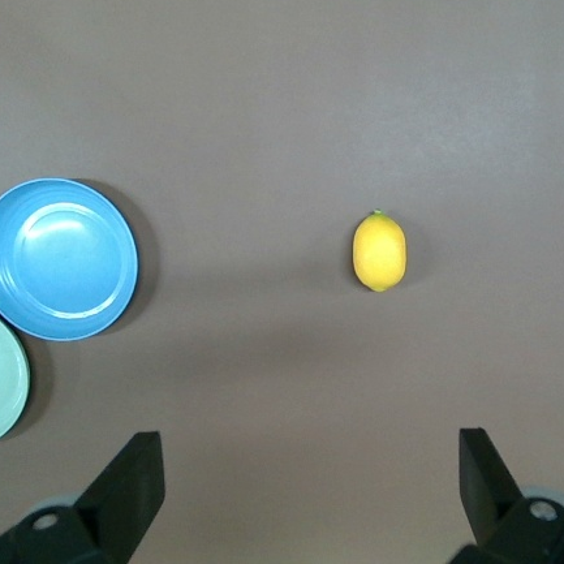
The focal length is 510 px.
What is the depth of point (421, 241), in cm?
61.1
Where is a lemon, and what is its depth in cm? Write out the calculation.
Pixel: (378, 237)
Edge pixels: (379, 211), (379, 291)
Size in pixels = 291 - 211 = 80 px
Actual size ≈ 9.1 cm
Distance = focal length · actual size / size in pixels = 510 · 9.1 / 80 = 58.0 cm
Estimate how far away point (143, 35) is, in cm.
59.2
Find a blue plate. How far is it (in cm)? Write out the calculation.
Pixel: (54, 250)
Edge pixels: (57, 179), (57, 339)
Size in pixels = 339 - 179 = 160 px
Actual size ≈ 19.8 cm
Distance = focal length · actual size / size in pixels = 510 · 19.8 / 160 = 63.1 cm
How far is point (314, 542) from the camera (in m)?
0.667
